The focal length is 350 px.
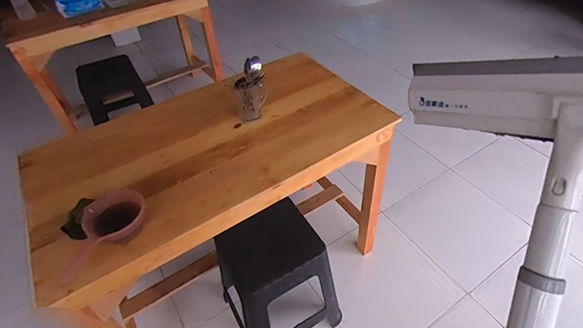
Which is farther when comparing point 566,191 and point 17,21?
point 17,21

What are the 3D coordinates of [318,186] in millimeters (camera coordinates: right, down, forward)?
(138, 114, 1792)

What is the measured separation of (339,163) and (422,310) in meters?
0.737

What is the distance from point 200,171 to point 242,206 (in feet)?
0.531

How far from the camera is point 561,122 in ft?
0.815

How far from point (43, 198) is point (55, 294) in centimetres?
30.5

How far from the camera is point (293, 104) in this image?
1117 millimetres

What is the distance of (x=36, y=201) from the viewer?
90.2 centimetres

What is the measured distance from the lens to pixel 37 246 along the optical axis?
785 mm

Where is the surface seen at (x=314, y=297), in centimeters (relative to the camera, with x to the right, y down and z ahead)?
(8.9, 50.6, 133.6)

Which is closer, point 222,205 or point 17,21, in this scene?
point 222,205

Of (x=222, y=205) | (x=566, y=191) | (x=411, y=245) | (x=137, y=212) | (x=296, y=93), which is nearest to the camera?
(x=566, y=191)

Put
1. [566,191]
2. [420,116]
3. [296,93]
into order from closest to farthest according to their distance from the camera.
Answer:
[566,191] < [420,116] < [296,93]

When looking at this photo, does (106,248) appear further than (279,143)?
No

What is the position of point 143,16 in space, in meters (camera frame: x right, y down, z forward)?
(-0.787, -0.785, 1.868)

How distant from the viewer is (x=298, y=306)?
1326 mm

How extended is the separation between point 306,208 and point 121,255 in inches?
33.03

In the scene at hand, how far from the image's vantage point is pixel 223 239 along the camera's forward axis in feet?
3.973

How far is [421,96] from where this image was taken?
344mm

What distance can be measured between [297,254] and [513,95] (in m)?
0.876

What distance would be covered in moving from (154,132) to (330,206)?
0.826 metres

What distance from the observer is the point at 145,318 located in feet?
4.530

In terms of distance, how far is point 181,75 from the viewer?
2.405 m
